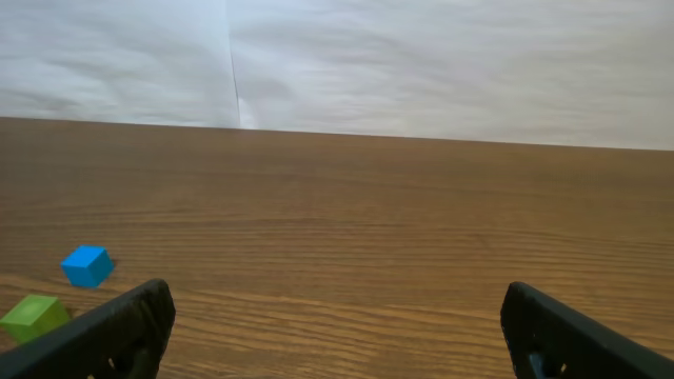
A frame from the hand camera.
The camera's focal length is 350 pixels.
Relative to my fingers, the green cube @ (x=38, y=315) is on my left.
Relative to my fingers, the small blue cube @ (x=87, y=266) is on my left.
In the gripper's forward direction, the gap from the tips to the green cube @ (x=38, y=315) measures 10.8 cm.
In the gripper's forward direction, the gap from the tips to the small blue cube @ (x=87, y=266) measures 16.2 cm.
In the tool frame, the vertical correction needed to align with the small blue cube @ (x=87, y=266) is 13.1 cm down.
